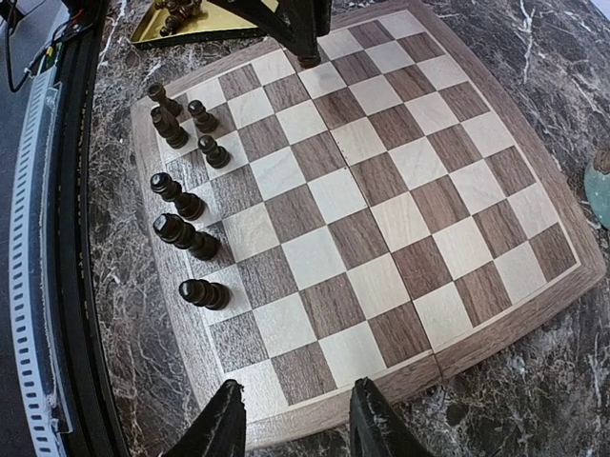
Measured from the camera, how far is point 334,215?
19.7 centimetres

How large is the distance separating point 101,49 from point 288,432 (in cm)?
46.2

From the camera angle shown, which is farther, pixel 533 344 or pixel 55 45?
pixel 55 45

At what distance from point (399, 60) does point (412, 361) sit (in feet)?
0.700

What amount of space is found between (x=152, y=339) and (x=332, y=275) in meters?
0.141

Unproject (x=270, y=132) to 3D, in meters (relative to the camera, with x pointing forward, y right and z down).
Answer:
(0.220, -0.018, -0.067)

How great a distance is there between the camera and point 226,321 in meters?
0.188

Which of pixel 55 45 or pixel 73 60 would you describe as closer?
pixel 73 60

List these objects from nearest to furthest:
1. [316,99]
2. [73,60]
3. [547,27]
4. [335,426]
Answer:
[335,426] < [316,99] < [547,27] < [73,60]

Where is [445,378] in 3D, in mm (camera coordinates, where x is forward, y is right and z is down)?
(160, 85, 85)

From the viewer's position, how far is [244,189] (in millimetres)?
211

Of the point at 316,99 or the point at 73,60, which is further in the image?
the point at 73,60

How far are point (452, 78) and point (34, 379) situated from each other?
441 millimetres

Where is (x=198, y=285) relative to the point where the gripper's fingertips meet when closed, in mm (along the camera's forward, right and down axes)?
(66, -50, -24)

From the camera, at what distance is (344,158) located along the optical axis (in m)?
0.206

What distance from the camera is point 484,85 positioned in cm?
20.4

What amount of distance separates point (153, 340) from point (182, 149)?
14.3 cm

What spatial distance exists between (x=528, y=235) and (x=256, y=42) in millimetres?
289

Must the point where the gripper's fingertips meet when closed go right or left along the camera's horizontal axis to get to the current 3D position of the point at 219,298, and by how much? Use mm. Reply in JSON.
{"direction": "left", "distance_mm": 45}

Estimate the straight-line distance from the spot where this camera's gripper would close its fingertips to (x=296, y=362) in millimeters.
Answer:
86

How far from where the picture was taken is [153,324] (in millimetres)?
219

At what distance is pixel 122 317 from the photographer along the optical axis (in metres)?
0.223

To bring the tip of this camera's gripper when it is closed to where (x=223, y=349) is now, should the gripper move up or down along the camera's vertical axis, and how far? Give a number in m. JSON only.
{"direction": "down", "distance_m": 0.020}

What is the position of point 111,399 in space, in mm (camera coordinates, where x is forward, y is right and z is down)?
(205, -146, 134)

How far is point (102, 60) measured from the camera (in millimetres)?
322

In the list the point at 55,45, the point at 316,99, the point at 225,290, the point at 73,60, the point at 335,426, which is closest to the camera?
the point at 335,426

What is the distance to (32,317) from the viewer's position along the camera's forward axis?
23.1cm
